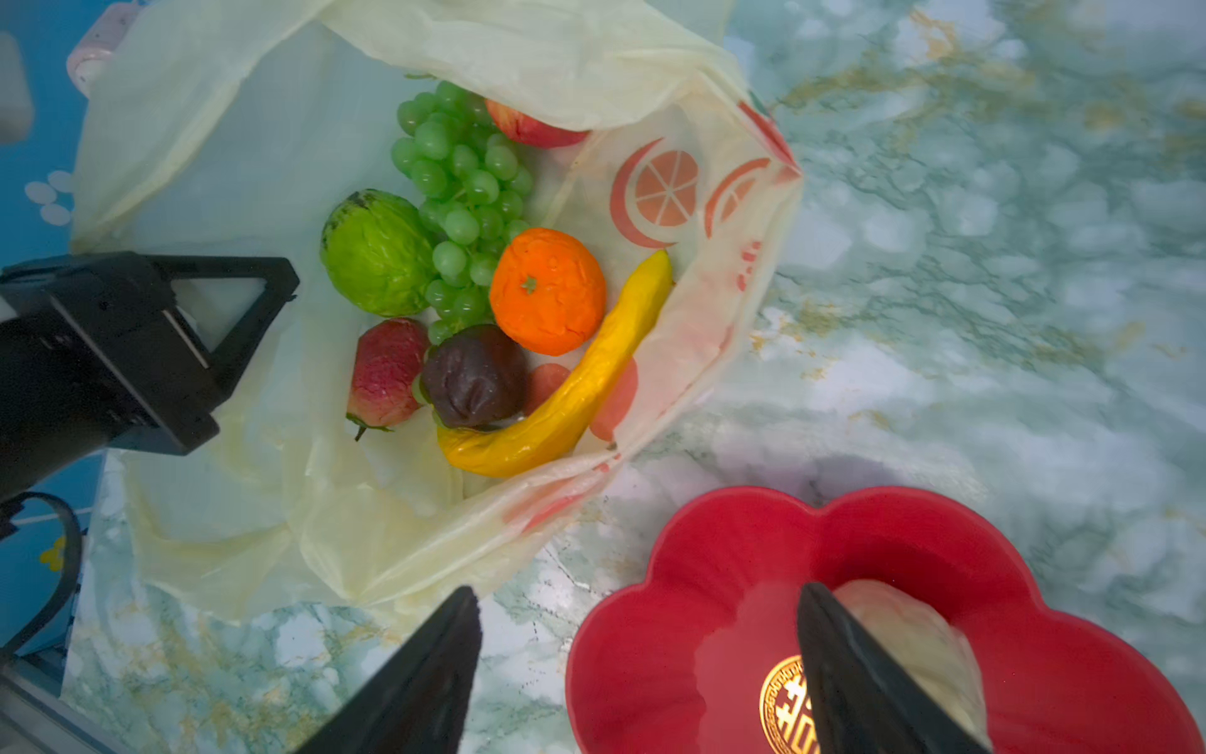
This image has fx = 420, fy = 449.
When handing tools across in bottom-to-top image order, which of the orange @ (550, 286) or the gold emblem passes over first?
the gold emblem
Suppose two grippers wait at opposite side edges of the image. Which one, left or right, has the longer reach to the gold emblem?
left
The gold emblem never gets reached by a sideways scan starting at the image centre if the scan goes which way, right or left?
left
